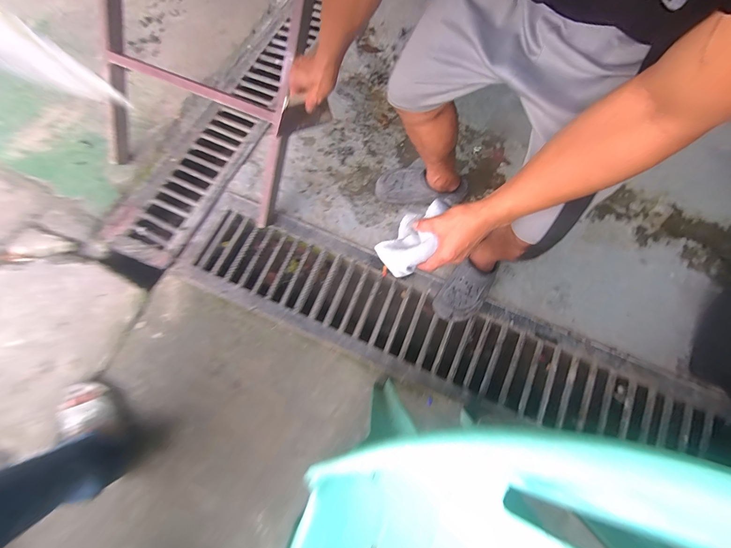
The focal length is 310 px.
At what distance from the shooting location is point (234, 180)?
41.82 inches

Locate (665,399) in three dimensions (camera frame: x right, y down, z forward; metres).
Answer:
(0.816, 0.341, 0.845)

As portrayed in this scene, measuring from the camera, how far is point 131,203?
106.2 cm

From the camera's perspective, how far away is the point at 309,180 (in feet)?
3.46

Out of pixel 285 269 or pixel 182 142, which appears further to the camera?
pixel 182 142

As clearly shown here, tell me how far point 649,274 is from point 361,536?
104.9 cm

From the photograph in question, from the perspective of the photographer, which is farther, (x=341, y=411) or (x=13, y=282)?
(x=13, y=282)

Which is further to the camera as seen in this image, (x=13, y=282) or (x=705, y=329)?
(x=13, y=282)

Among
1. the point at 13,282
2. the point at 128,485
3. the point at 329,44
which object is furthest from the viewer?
the point at 13,282

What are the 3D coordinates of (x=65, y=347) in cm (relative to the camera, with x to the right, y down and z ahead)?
(-89.0, 21.8, 92.2)

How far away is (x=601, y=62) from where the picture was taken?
416mm

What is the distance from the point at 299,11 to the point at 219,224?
62.5 centimetres

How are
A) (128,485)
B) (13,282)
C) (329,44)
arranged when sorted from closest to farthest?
(329,44)
(128,485)
(13,282)

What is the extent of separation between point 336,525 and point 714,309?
1.12 m

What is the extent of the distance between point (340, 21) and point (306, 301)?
2.233ft

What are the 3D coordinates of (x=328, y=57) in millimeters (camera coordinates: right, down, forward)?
(-62, -367, 526)

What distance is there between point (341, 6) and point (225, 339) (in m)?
0.83

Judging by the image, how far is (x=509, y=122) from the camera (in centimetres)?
109.8

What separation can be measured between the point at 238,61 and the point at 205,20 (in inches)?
10.61

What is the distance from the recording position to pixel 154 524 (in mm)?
801

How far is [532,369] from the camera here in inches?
34.47

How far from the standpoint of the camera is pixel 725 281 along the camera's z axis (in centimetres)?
91.2

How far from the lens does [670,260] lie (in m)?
0.95
